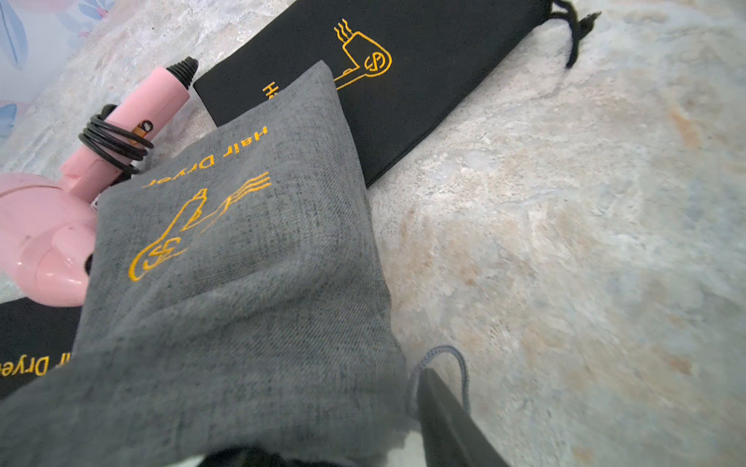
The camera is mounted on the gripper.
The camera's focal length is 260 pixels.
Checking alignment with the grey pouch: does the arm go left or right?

Left.

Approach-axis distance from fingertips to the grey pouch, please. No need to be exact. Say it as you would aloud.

Twenty-one millimetres.

